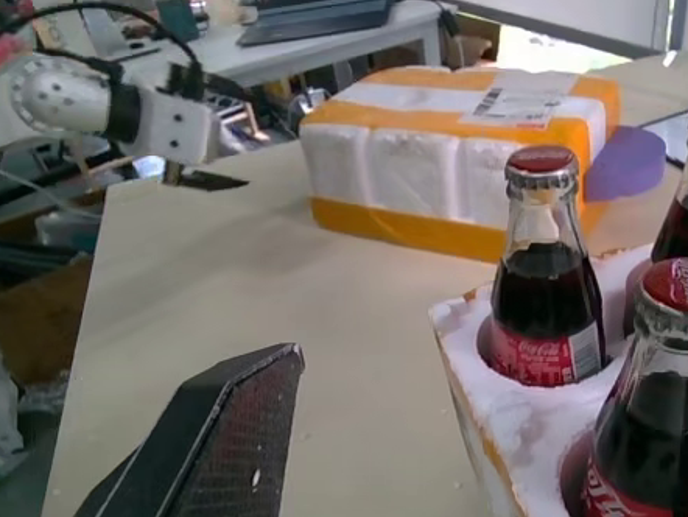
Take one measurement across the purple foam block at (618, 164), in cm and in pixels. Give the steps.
Real span: about 6.3 cm
Edge pixels: (593, 164), (665, 164)
Span in the image = 665 - 593 = 72 px
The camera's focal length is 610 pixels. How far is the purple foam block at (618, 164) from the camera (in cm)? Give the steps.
Depth = focal length * real span / span in the image = 610 * 6.3 / 72 = 53.4 cm
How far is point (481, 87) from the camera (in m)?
0.564
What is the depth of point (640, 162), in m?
0.509
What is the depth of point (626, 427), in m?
0.189
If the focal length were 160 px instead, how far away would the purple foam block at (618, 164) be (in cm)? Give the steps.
Depth = focal length * real span / span in the image = 160 * 6.3 / 72 = 14.0 cm
